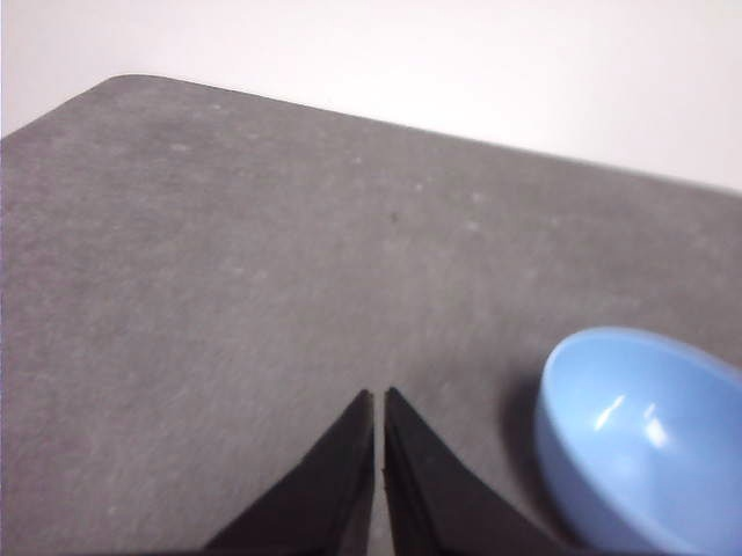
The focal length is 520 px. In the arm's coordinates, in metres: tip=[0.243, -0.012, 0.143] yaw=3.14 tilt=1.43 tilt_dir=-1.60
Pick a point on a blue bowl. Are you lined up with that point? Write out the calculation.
Blue bowl: pixel (645, 440)
Spot straight below the gripper: below the picture
Gap right in the picture ≈ 0.174 m
Gap up in the picture ≈ 0.123 m
Picture right, in the arm's axes = (cos(yaw), sin(yaw)) = (cos(3.14), sin(3.14)) = (-1.000, 0.002)
Picture up, in the arm's axes = (-sin(yaw), cos(yaw)) = (-0.002, -1.000)
Move = gap right × picture right + gap up × picture up = 0.174 × (-1.000, 0.002) + 0.123 × (-0.002, -1.000) = (-0.174, -0.123) m
New position = tip + move = (0.243, -0.012) + (-0.174, -0.123) = (0.069, -0.135) m
Distance to move = √((-0.174)² + (-0.123)²) = 0.213 m
Lined up (within 0.02 m)? 0.213 ≥ 0.02, so no
